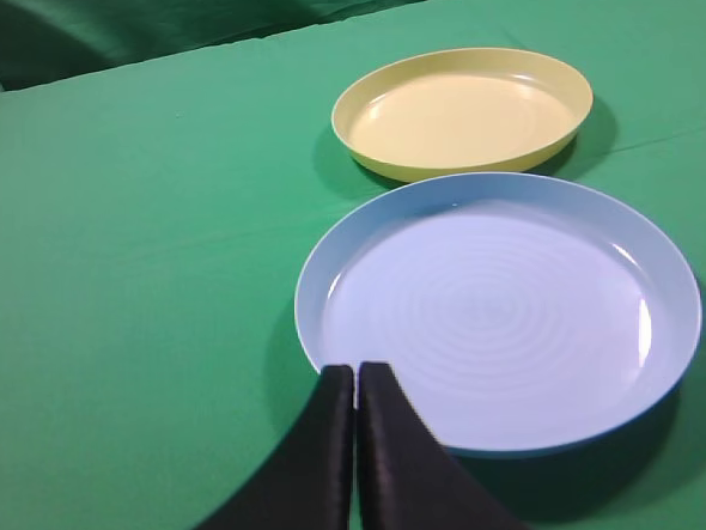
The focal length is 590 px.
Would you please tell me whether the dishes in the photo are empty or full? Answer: They are empty.
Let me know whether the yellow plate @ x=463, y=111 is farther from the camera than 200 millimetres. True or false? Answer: true
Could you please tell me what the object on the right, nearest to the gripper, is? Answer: It is a round, pale bluish-white plate with a raised rim.
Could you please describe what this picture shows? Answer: Two shallow round dishes, one pale yellow and one bluish-white, sit on a green surface, with the dark tips of a gripper at the bottom edge.
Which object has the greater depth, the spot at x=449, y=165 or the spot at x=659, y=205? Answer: the spot at x=449, y=165
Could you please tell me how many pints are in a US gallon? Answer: There are eight pints in a US gallon.
